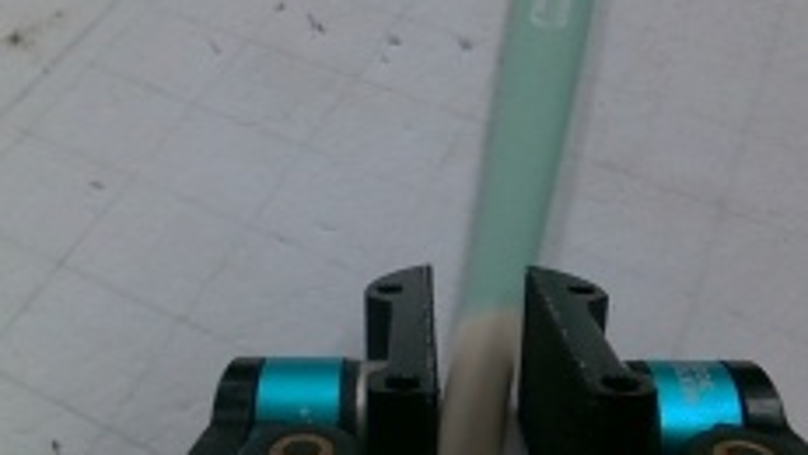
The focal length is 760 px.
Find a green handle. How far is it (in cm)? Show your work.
Location: (547, 26)
Endpoints: (494, 107), (569, 122)
Apparent size = sqrt((569 - 494)^2 + (122 - 107)^2) = 76 px
Physical size ≈ 1.4 cm
Distance = focal length * physical size / apparent size = 760 * 1.4 / 76 = 14.0 cm
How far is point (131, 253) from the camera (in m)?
0.124
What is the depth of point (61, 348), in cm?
11.5
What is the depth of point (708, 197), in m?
0.134
